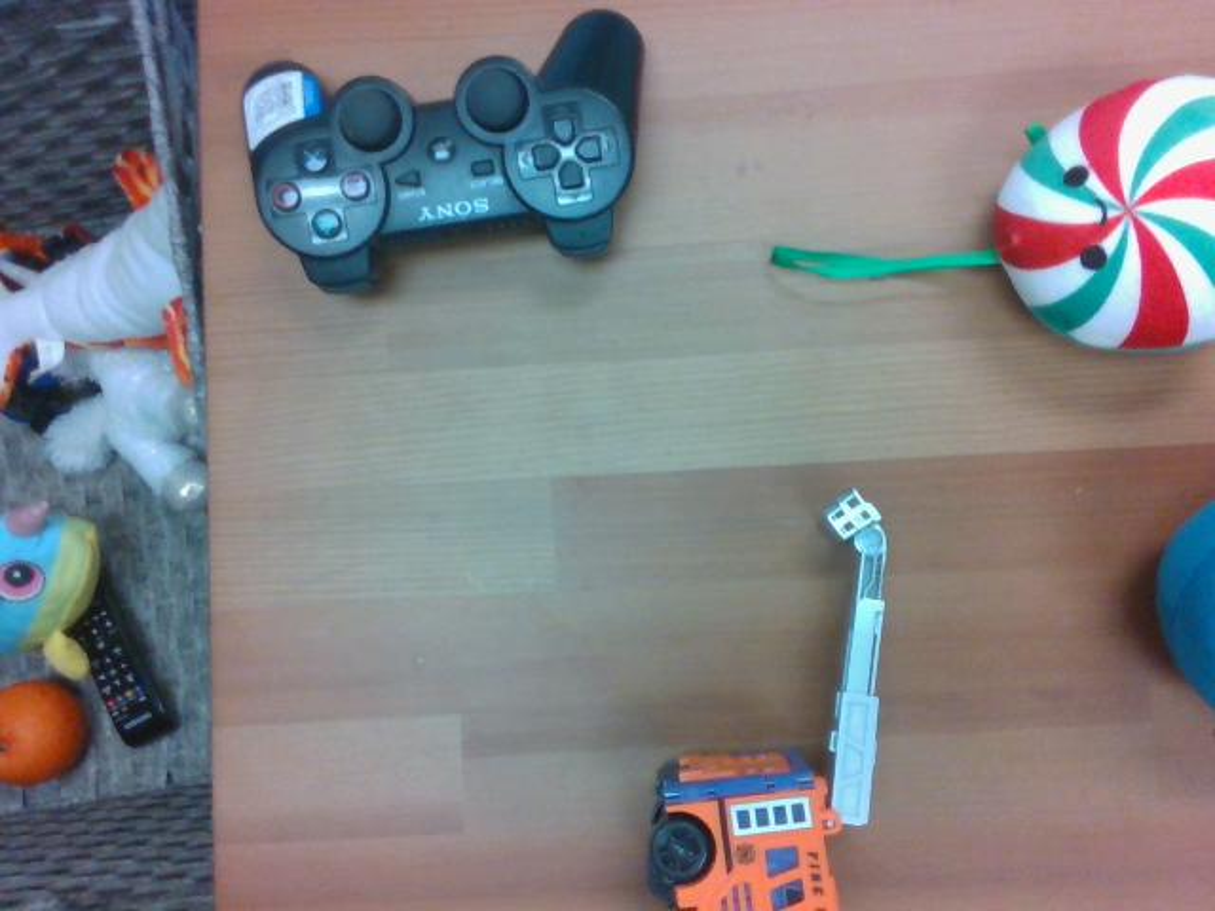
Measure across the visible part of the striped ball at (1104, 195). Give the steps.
Actual size: about 9.1 cm
Edges: (1104, 95), (1104, 348)
Apparent size = 348 - 95 = 253 px
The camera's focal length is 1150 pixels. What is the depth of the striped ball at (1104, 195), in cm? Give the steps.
Depth = focal length * actual size / apparent size = 1150 * 9.1 / 253 = 41.4 cm
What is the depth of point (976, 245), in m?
0.48
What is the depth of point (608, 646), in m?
0.47
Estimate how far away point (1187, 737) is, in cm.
45.9
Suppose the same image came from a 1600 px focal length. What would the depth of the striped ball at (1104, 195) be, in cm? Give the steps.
Depth = focal length * actual size / apparent size = 1600 * 9.1 / 253 = 57.5 cm
